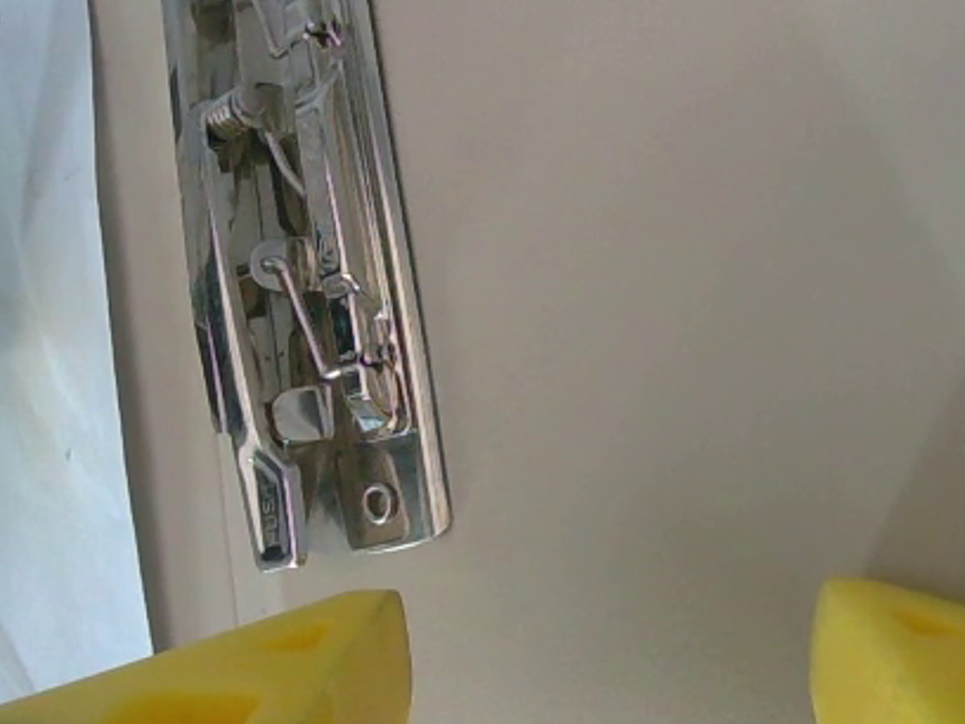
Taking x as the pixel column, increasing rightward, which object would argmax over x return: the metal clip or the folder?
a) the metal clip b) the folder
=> b
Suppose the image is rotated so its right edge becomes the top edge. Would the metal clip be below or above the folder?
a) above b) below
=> b
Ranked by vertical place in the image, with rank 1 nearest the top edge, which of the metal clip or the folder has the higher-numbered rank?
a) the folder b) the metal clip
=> b
